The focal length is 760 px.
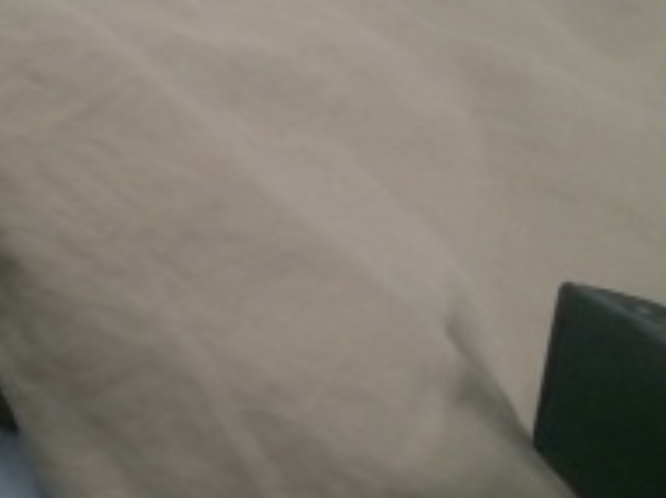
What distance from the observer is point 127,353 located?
86mm

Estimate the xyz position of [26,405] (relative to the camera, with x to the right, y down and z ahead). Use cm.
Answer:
(-3.6, 1.8, 8.3)

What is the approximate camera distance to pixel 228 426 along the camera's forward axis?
0.09 metres

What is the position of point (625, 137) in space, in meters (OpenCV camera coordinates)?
(0.061, -0.023, 0.181)

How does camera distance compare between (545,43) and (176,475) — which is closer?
(176,475)

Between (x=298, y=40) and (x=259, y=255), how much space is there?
7.1 cm

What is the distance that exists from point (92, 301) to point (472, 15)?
0.423ft

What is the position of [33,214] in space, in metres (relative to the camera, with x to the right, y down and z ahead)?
(-0.037, -0.005, 0.089)

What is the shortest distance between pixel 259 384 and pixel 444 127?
0.09m

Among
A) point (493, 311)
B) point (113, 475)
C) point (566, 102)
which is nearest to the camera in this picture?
point (113, 475)

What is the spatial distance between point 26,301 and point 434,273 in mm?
64

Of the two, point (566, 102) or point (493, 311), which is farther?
point (566, 102)

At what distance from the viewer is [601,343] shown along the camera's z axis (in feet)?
0.30

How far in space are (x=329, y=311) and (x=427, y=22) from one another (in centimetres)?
10.0

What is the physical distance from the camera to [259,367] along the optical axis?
9.0 centimetres

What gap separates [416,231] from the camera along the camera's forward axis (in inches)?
5.22

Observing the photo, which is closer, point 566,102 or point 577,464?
point 577,464

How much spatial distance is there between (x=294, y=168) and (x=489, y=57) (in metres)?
0.07

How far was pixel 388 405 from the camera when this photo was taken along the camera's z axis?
9.4cm

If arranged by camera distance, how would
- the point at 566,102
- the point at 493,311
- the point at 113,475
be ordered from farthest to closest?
the point at 566,102 > the point at 493,311 > the point at 113,475

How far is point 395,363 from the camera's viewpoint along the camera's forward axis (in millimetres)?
99

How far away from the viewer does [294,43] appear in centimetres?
15.6

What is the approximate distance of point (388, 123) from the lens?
0.495ft
